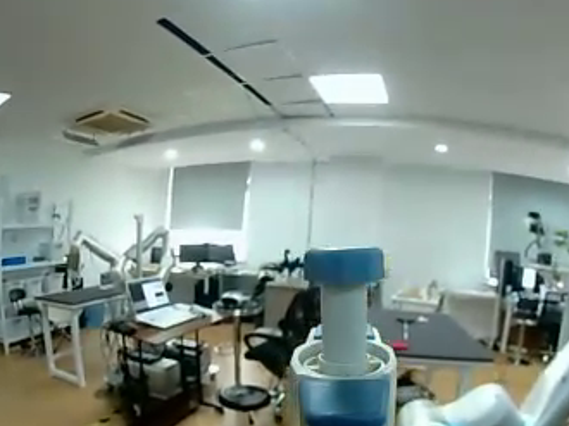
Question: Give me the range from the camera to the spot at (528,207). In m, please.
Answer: Roughly 4.53 metres.

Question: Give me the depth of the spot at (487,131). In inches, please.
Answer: Roughly 129 inches.

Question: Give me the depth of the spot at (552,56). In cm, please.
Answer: Roughly 176 centimetres.

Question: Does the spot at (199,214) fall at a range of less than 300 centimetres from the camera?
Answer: No.

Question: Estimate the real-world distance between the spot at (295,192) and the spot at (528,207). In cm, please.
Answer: Roughly 350 centimetres.

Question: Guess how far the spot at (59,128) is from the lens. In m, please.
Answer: Roughly 3.86 metres.

